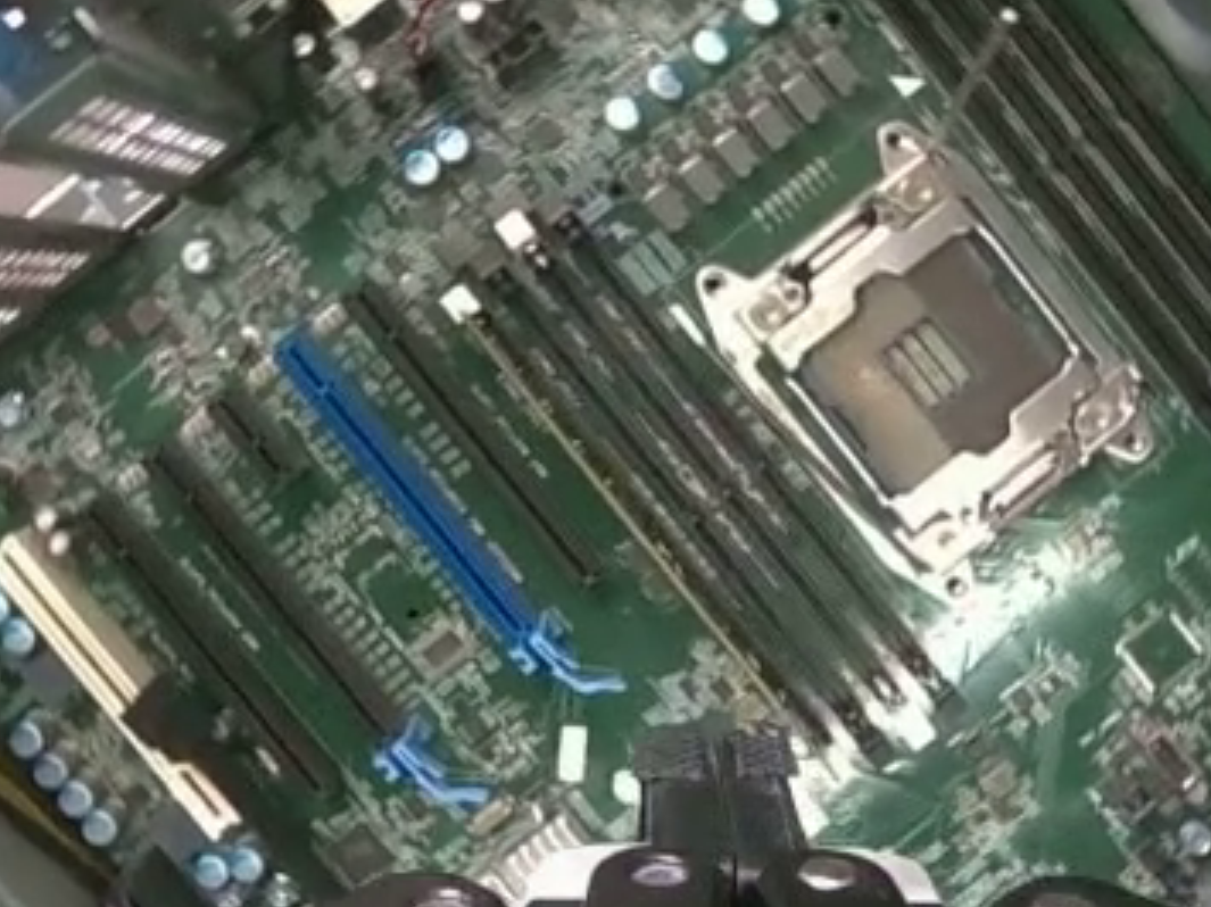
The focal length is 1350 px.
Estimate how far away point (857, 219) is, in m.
0.321
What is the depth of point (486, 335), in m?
0.316
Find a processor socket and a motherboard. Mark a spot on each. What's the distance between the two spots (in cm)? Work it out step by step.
Processor socket: pixel (919, 349), depth ~ 32.4 cm
Motherboard: pixel (738, 301), depth ~ 32.2 cm
Gap across the image ~ 4.5 cm
Depth gap = 32.4 - 32.2 = 0.2 cm
Straight-line distance = sqrt(gap across the image**2 + depth gap**2) = sqrt(4.5**2 + 0.2**2) = 4.5 cm
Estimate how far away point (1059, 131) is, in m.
0.320
